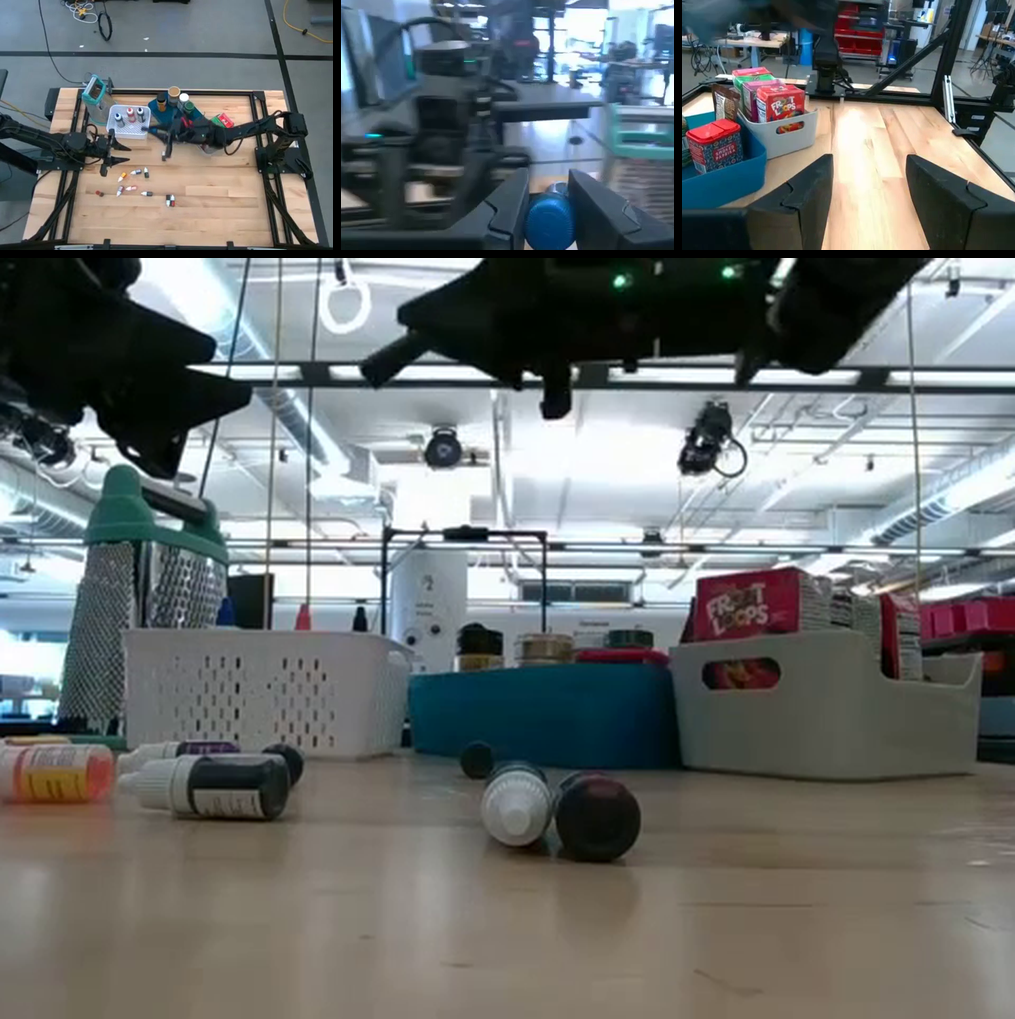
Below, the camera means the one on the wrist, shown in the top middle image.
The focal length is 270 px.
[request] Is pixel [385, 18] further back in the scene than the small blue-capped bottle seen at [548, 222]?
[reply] yes
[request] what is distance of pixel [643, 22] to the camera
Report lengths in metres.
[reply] approx. 4.154 metres
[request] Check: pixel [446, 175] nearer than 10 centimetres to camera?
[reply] no
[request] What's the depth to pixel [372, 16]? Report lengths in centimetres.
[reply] approx. 488.6 centimetres
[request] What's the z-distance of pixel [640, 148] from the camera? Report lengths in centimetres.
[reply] approx. 36.9 centimetres
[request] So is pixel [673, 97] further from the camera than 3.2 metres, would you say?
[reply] yes
